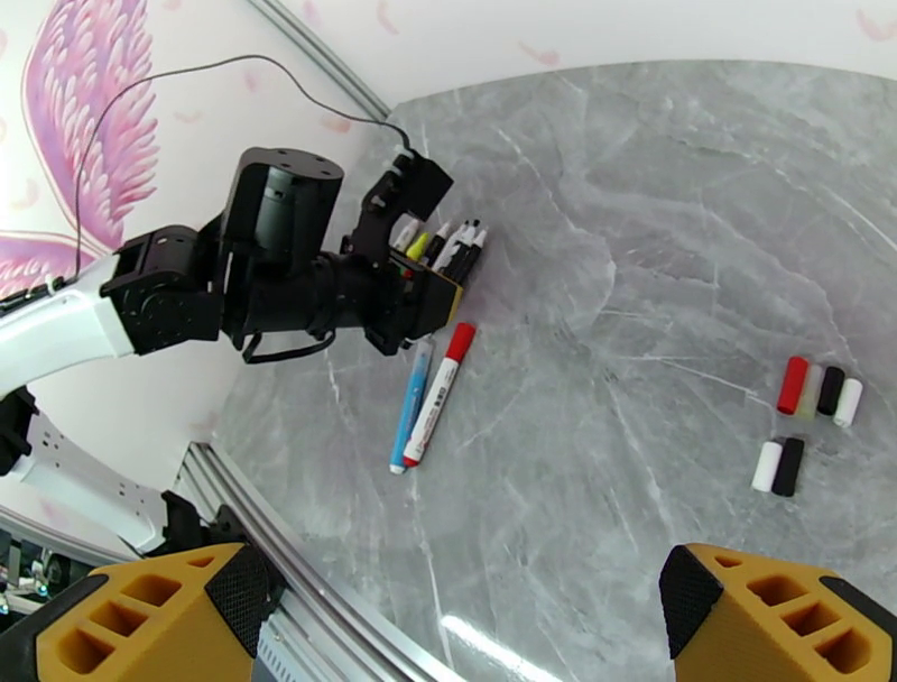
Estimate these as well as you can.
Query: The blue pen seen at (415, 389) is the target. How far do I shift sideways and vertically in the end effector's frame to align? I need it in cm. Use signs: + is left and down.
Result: (4.6, 16.7)
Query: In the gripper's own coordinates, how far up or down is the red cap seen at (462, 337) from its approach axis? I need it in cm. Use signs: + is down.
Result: 11.8
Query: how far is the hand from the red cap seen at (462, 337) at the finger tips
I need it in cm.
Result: 36.9
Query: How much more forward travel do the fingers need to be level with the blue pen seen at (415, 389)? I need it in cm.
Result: 33.4
